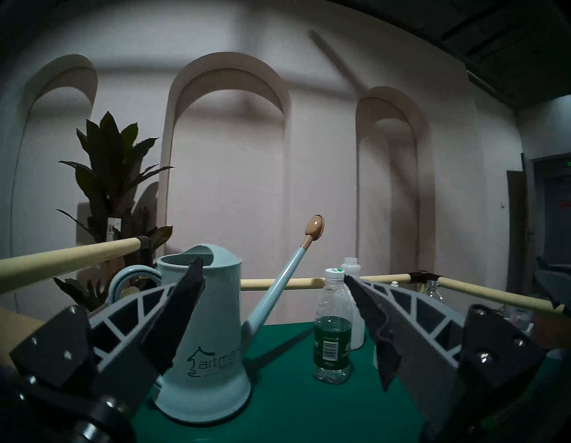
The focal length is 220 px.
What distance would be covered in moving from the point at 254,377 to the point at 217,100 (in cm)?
167.4

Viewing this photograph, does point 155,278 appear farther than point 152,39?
No

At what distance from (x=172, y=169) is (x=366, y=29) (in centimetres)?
201.5

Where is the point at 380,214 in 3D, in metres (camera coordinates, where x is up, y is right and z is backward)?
(0.049, 0.850, -1.799)

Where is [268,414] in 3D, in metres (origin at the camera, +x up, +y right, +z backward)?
(-0.261, -0.015, -0.254)

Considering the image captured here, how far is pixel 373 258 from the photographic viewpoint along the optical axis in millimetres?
1766

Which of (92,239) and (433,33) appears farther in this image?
(433,33)

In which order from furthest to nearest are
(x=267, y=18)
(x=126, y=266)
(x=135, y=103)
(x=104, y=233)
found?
(x=267, y=18) > (x=135, y=103) > (x=126, y=266) > (x=104, y=233)

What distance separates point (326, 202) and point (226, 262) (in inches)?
50.69

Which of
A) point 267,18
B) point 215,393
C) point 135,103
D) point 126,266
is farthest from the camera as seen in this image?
point 267,18

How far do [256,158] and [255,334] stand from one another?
1376 millimetres

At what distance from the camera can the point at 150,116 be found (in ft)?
3.972

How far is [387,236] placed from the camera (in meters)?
1.808

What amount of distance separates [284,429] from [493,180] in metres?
3.458

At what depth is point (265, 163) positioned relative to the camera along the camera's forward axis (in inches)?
61.88

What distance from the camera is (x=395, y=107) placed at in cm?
187.6

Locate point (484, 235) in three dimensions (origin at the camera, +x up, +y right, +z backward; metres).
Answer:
(-0.155, 2.075, -1.884)

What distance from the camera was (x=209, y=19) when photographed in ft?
4.281

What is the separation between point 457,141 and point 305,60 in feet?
5.346

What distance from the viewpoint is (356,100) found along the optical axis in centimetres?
156.4

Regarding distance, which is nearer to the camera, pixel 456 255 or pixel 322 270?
pixel 322 270

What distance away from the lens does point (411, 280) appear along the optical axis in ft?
1.963

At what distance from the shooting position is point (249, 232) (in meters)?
1.531
